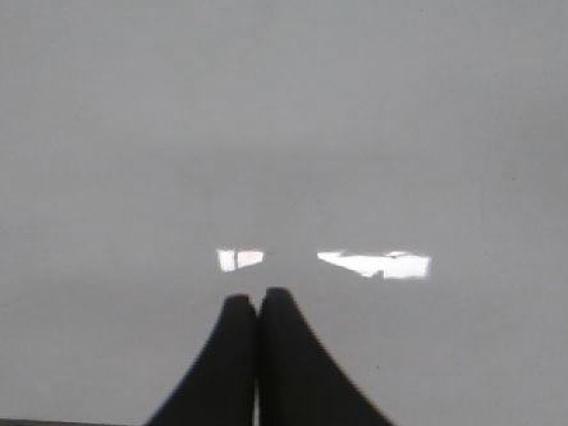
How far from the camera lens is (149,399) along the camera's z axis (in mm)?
316

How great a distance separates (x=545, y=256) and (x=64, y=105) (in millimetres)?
249

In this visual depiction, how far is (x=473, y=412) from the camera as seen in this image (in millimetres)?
313

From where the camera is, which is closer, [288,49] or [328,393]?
[328,393]

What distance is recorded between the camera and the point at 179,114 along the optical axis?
1.026 ft

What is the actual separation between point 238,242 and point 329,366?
0.226 meters

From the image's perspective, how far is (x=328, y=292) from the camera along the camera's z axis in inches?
12.32

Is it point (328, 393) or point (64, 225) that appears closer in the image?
point (328, 393)

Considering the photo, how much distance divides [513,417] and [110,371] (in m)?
0.196

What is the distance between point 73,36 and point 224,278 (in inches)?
5.73

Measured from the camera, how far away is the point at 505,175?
31.0 cm

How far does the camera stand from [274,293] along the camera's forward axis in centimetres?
11.4

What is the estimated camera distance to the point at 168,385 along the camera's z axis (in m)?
0.315

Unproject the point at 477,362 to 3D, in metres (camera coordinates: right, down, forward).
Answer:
(0.093, 0.071, 0.312)

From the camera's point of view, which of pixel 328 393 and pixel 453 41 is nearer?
pixel 328 393

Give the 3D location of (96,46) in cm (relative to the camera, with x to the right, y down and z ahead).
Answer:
(-9.6, -8.5, 31.3)

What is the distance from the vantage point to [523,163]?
30.9 cm

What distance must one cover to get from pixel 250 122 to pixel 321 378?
0.778ft

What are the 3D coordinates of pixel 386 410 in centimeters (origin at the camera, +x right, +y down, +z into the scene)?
(4.9, 9.5, 31.4)

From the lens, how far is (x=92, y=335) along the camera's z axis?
0.316 m

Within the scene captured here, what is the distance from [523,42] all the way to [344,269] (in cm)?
14.1
